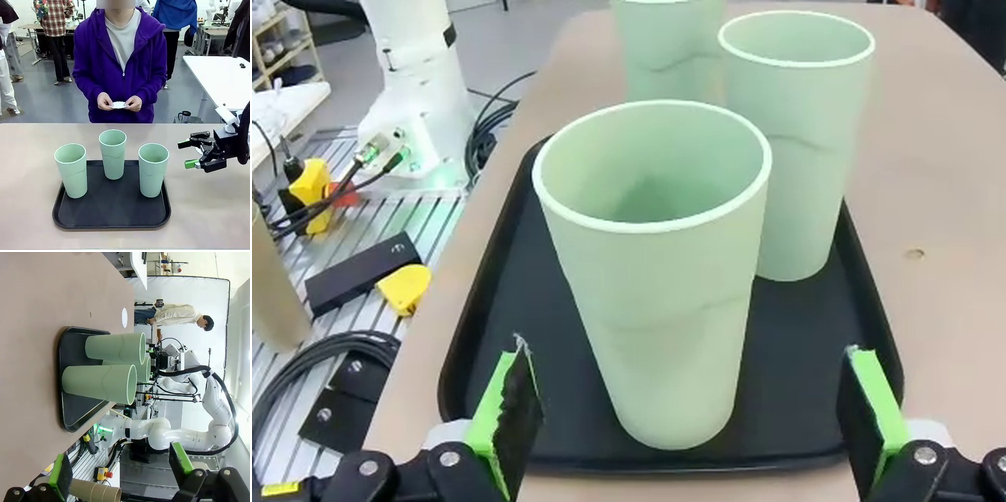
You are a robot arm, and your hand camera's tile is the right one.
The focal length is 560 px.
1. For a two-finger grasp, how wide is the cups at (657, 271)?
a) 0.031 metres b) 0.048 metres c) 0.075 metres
c)
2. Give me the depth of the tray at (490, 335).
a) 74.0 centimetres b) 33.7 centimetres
b)
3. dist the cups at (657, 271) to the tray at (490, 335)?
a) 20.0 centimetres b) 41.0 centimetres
a)
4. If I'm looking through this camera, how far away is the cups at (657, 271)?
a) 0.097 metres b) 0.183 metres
b)
